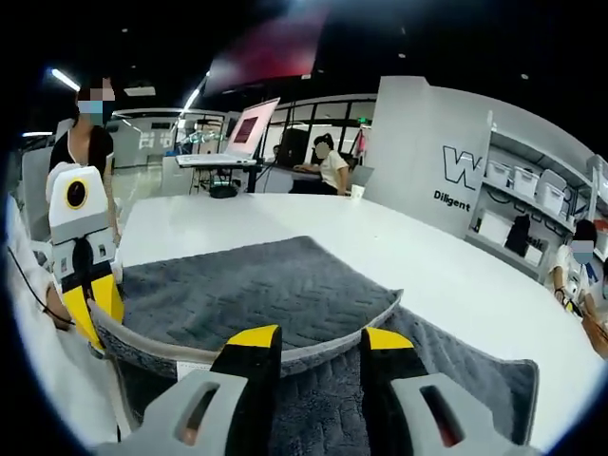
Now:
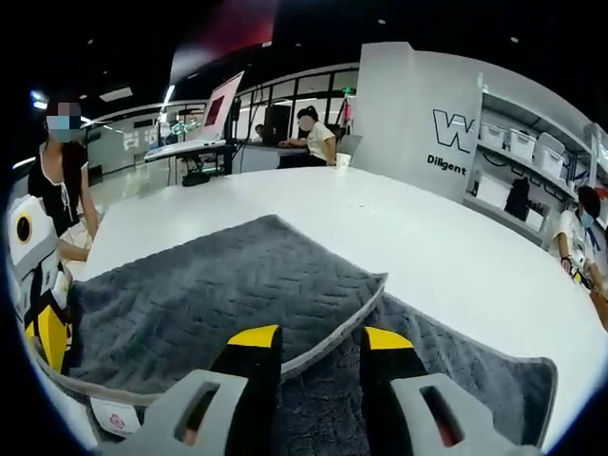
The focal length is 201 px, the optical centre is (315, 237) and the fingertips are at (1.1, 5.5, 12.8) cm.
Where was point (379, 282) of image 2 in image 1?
[396, 296]
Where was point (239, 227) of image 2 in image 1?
[279, 243]
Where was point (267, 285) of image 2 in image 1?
[311, 290]
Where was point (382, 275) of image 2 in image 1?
[398, 290]
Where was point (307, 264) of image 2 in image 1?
[340, 278]
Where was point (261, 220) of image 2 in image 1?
[297, 239]
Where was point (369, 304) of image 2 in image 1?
[388, 311]
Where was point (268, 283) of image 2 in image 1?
[312, 289]
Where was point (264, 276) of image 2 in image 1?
[308, 284]
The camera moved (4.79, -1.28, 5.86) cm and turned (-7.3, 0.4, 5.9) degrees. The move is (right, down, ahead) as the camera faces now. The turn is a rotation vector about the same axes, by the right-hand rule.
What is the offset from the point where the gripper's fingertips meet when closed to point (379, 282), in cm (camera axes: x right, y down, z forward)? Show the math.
In image 1: (396, 296)
Lens distortion: too large to triangulate
Depth ≈ 21.4 cm
Right of the camera ≈ 7.2 cm
Down from the camera ≈ 5.1 cm
Offset = (right, down, depth) - fingertips = (7.2, 5.1, 21.4) - (1.1, 5.5, 12.8) = (6.1, -0.4, 8.6) cm
Between the fingers? no
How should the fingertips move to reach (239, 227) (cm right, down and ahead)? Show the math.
In image 1: (279, 243)
Lens distortion: too large to triangulate
Depth ≈ 29.4 cm
Right of the camera ≈ -11.7 cm
Down from the camera ≈ -1.5 cm
Offset = (right, down, depth) - fingertips = (-11.7, -1.5, 29.4) - (1.1, 5.5, 12.8) = (-12.8, -7.0, 16.6) cm
Between the fingers? no
